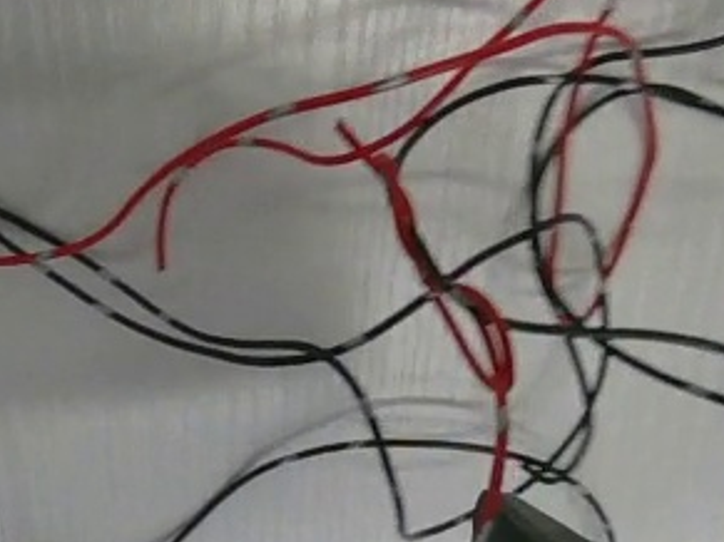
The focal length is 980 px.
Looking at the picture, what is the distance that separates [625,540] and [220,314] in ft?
0.334

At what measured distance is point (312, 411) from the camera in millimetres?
182

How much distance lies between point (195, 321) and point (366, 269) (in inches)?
1.25

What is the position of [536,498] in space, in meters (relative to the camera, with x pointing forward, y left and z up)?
(0.200, -0.035, -0.046)

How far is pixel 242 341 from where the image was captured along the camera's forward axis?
6.86 inches

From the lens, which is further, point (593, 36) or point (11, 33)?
point (593, 36)

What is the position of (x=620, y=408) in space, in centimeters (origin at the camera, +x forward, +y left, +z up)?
(19.8, -5.1, -2.8)

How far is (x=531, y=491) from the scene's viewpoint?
0.199 metres

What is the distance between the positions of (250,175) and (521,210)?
4.9 centimetres

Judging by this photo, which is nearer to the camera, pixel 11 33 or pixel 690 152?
pixel 11 33

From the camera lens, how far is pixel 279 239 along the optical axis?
17.0 centimetres

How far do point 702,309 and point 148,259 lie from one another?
0.105 meters

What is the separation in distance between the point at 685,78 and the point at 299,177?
0.068 metres

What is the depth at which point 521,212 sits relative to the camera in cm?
17.9

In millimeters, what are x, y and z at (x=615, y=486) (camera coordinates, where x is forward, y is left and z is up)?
(204, -52, -44)

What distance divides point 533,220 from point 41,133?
86 millimetres

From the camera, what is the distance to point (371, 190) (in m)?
0.172

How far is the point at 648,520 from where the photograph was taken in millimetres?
208

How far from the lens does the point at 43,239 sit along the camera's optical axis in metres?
0.160

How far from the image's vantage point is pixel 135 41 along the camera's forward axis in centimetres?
15.5
